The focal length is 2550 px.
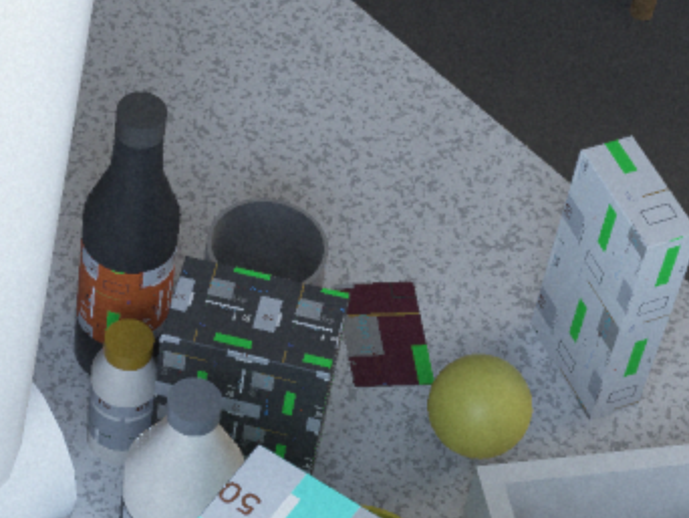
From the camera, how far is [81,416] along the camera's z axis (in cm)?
163.1

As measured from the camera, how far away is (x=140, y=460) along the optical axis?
1.414 m

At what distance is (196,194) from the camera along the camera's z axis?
176.1 centimetres

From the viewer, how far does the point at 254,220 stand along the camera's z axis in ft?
5.492

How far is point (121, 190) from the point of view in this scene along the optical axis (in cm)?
152.5

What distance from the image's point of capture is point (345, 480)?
1.626 m

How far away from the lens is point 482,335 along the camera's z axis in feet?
5.623

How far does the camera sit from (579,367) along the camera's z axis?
1.672 metres

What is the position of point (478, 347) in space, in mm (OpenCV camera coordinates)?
(89, 59, 1707)

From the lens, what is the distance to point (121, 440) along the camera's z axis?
5.220 ft

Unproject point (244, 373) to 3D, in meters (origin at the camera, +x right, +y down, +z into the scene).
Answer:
(-0.059, 0.067, 1.501)
